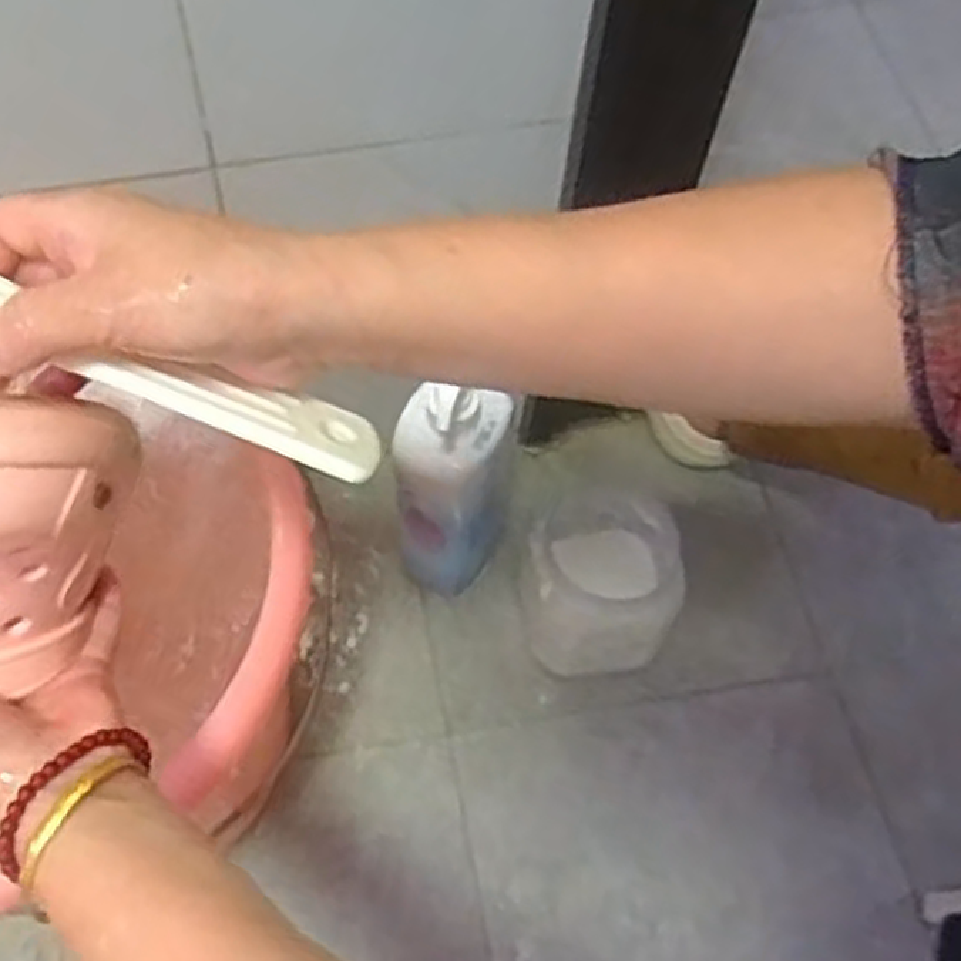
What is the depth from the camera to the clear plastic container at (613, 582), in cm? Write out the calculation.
Edge pixels: (603, 488), (603, 675)
True span across the line of sight ≈ 14.1 cm
Span in pixels = 675 - 488 = 187 px
Focal length ≈ 1120 px
Distance from the camera = focal length × true span / span in pixels = 1120 × 14.1 / 187 = 84.4 cm
